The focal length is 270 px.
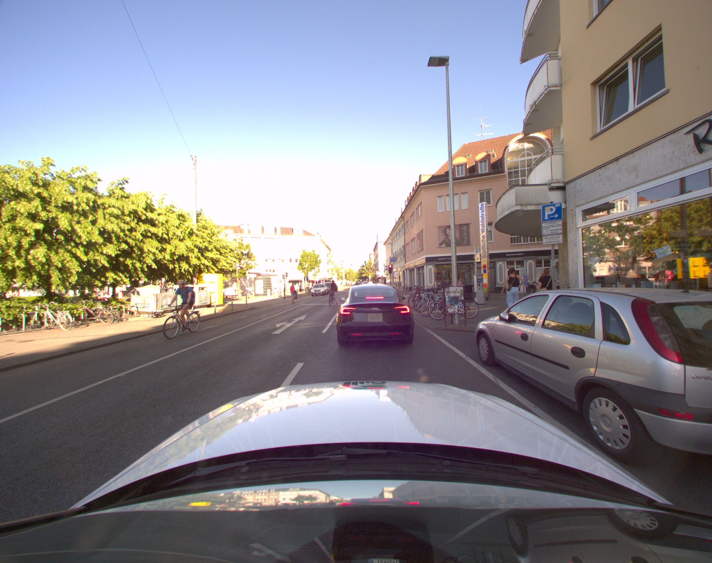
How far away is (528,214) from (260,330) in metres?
10.2

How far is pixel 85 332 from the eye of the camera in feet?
32.4

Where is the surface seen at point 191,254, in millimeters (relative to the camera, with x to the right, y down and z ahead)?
(-11081, -1640, 17365)

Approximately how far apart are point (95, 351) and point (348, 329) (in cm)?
705

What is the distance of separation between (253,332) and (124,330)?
598 cm

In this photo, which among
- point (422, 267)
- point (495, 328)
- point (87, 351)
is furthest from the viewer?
point (422, 267)

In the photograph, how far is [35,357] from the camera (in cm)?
643

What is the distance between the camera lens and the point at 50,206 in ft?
38.3

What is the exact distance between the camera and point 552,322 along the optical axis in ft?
10.4

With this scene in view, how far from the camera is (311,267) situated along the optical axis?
146ft

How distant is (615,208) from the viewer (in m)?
8.20

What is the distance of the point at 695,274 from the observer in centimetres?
543

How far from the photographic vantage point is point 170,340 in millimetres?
8265

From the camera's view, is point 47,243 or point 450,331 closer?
point 450,331

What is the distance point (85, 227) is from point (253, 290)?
32225 millimetres

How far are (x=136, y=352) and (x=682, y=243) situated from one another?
53.6ft

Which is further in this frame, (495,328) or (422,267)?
(422,267)

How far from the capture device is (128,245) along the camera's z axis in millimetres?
13763

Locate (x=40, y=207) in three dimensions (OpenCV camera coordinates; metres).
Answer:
(-11.85, -2.62, 9.86)

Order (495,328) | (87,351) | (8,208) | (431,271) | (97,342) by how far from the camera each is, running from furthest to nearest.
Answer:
1. (431,271)
2. (8,208)
3. (97,342)
4. (87,351)
5. (495,328)

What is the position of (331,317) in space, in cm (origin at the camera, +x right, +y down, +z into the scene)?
(-132, 163, 1183)

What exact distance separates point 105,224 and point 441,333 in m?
15.0
